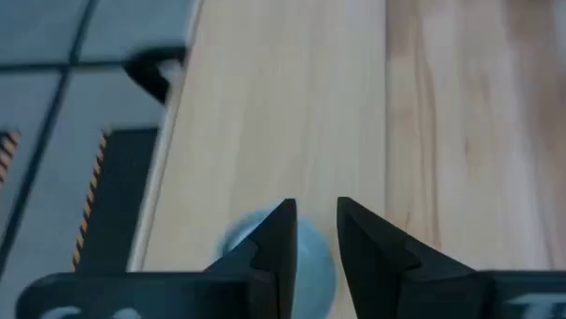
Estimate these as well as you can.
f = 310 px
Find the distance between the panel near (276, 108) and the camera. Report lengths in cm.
The panel near (276, 108) has a depth from the camera of 26.9cm.
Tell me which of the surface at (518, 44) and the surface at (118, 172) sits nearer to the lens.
Between the surface at (518, 44) and the surface at (118, 172), the one more in the foreground is the surface at (518, 44).
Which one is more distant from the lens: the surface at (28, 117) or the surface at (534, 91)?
Of the two, the surface at (28, 117) and the surface at (534, 91), the farther is the surface at (28, 117).
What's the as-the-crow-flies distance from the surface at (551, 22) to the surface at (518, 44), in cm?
A string stretched from the surface at (551, 22) to the surface at (518, 44) would measure 3.6cm.
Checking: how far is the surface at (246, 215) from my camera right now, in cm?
The z-distance from the camera to the surface at (246, 215) is 24.6cm.
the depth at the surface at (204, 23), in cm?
In this image, the depth of the surface at (204, 23) is roughly 31.9cm.
